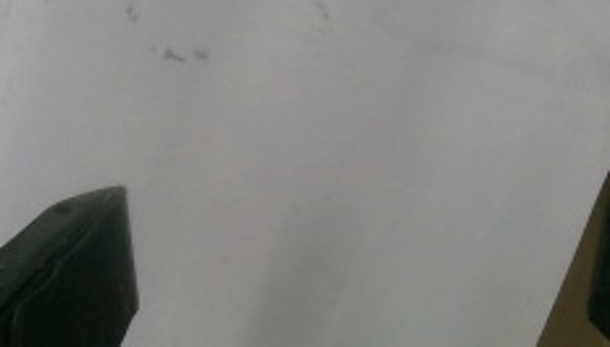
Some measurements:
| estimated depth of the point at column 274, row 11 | 20.3 cm |
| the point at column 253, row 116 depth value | 20.7 cm |
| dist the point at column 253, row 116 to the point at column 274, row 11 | 3.8 cm |
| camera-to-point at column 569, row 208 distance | 21.1 cm |
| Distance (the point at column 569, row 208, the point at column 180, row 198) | 14.3 cm |
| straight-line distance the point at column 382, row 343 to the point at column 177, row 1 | 14.6 cm |
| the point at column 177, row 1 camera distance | 20.3 cm |
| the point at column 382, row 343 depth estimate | 21.5 cm |
